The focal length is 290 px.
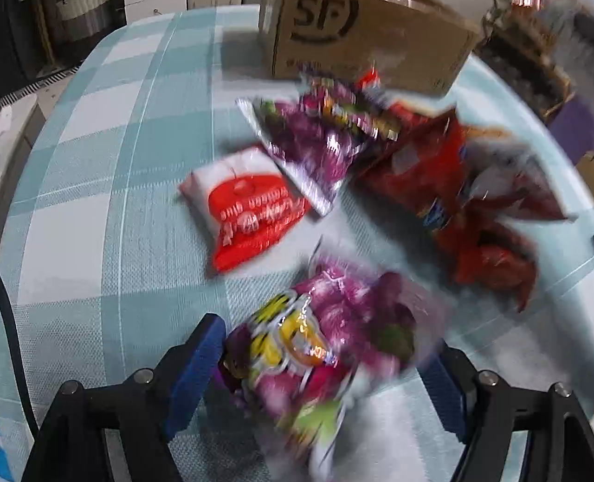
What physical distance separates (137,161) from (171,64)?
196 mm

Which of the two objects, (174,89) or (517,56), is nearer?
(174,89)

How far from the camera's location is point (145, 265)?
0.182m

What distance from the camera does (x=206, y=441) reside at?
129 millimetres

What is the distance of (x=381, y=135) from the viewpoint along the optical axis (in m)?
0.205

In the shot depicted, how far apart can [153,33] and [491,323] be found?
2.125 ft

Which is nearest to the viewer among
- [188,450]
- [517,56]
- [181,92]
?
[188,450]

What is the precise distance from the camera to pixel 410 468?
0.434 ft

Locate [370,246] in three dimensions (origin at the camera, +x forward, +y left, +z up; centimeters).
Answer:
(21.0, -5.5, -0.4)

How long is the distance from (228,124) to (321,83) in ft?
0.336

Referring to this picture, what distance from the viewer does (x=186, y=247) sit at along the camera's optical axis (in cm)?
19.3

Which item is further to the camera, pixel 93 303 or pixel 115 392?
pixel 93 303

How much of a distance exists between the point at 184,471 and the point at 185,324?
0.314ft

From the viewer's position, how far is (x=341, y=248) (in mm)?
206

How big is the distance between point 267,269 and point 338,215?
0.232 ft

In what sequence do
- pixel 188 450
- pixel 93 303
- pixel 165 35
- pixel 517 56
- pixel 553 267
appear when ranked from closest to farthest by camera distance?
pixel 188 450, pixel 93 303, pixel 553 267, pixel 165 35, pixel 517 56

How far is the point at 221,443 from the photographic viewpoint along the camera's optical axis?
0.129 metres

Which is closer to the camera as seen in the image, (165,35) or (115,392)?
(115,392)

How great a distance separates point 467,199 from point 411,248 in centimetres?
6.2

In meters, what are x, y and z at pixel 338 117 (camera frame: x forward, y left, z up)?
(0.203, -0.030, 0.095)

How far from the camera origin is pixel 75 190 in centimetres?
20.3

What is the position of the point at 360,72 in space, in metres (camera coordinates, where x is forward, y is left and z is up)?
(0.298, -0.074, 0.205)

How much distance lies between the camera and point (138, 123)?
0.249 m
